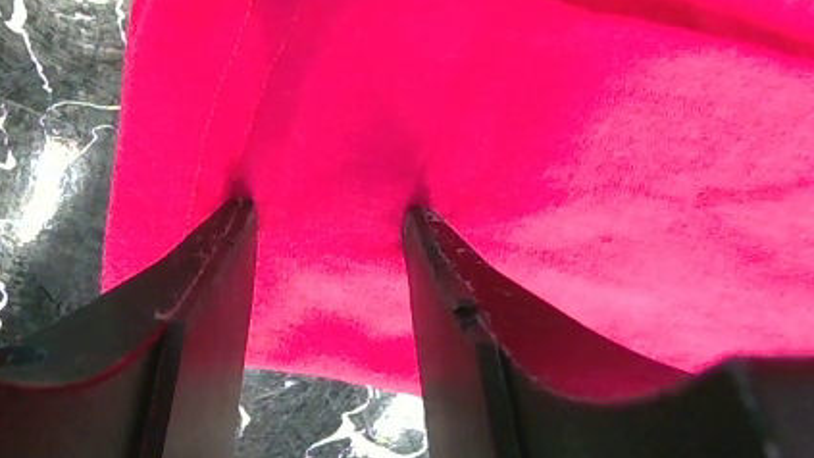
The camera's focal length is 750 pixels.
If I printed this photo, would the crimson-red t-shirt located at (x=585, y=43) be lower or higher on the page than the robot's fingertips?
higher
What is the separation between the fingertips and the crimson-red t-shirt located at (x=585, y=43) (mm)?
roughly 59 millimeters
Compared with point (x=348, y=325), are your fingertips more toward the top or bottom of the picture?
top
